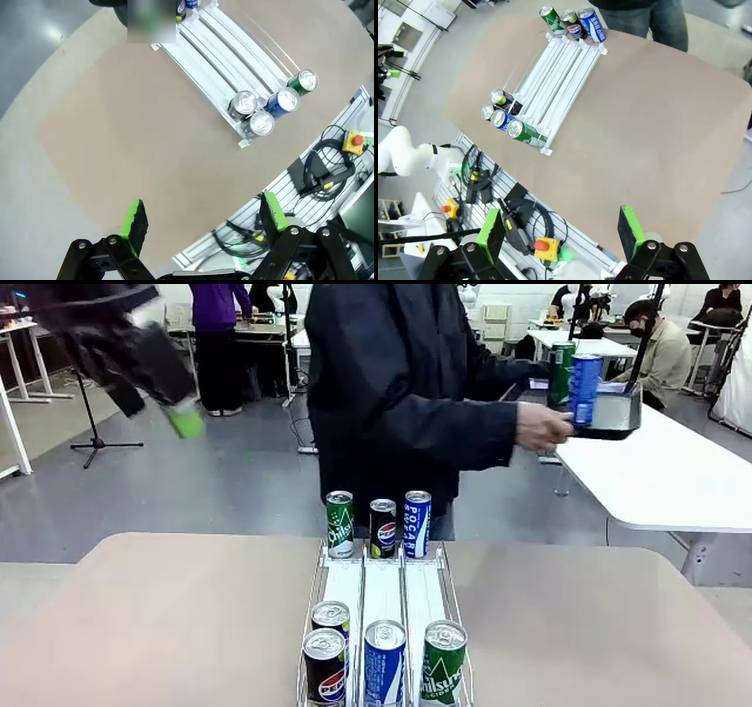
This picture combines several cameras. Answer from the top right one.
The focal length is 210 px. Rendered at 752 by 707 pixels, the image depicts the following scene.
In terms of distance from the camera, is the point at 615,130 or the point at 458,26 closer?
the point at 615,130

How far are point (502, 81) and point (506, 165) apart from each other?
338mm

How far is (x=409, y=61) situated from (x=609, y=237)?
457.2 cm

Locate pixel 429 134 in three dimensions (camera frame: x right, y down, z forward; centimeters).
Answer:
(-193.4, -14.8, 260.4)

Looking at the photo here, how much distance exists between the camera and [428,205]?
1007 mm

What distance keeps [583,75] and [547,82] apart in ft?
0.422

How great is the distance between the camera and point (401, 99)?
11.052 feet

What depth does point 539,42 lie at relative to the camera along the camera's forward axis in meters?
0.754

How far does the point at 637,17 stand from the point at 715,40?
45.02 inches

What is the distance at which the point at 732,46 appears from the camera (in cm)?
117.6

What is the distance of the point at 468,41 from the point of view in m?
2.637

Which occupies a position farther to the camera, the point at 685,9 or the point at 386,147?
the point at 685,9

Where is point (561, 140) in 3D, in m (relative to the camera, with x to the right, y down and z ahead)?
(-0.010, -0.015, 0.628)

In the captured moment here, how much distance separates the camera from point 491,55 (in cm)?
87.1

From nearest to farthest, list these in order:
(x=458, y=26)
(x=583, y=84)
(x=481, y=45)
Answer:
(x=583, y=84) < (x=481, y=45) < (x=458, y=26)

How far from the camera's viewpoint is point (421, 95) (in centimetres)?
301.9

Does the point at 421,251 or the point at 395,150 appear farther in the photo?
the point at 421,251

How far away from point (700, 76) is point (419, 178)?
3.438 metres

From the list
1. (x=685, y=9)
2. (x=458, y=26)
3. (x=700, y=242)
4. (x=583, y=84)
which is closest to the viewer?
(x=583, y=84)

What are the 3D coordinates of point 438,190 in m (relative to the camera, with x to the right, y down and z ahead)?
(-0.747, 0.269, 1.079)

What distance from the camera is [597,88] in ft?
2.005

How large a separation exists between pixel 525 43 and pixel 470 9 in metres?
3.273

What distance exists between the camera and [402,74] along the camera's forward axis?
315.1cm
